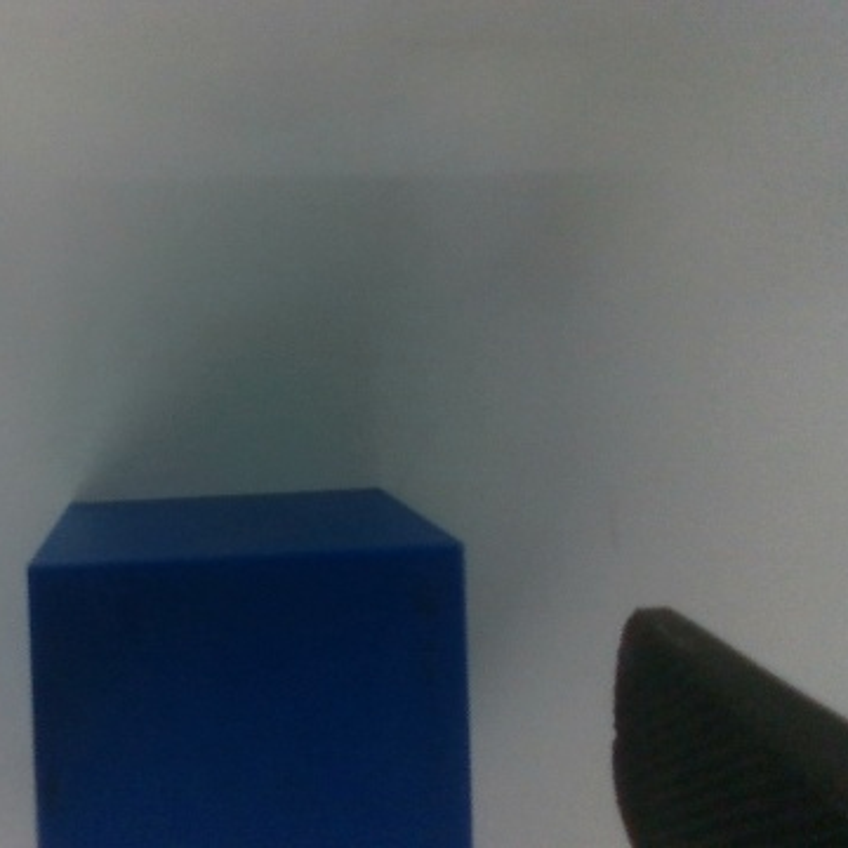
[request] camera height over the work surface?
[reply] The camera is at 16.9cm.
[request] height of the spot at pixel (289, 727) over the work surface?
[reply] Its height is 4.7cm.
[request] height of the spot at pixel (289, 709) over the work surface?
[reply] Its height is 4.7cm.
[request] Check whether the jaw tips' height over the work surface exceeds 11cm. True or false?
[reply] false
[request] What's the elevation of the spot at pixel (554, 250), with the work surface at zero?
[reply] Its height is 0.0cm.
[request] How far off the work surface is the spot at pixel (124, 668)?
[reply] Its height is 4.8cm.
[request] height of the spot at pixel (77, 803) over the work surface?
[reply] It's 4.8cm up.
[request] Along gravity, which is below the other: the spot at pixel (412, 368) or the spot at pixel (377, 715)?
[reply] The spot at pixel (412, 368) is lower.
